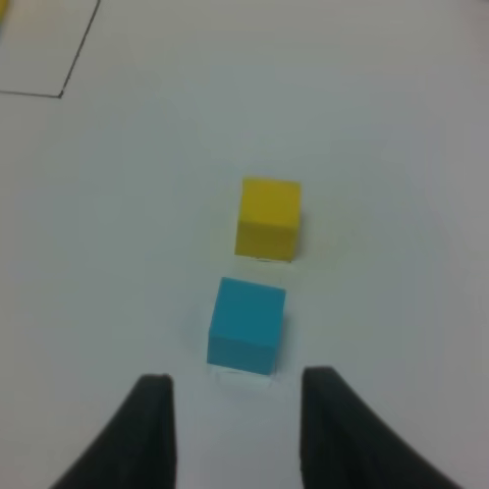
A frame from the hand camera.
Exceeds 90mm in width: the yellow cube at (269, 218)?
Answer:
no
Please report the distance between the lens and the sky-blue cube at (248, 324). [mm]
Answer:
366mm
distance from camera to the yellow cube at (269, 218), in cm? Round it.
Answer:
41cm
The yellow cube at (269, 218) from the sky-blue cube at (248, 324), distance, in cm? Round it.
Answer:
8cm
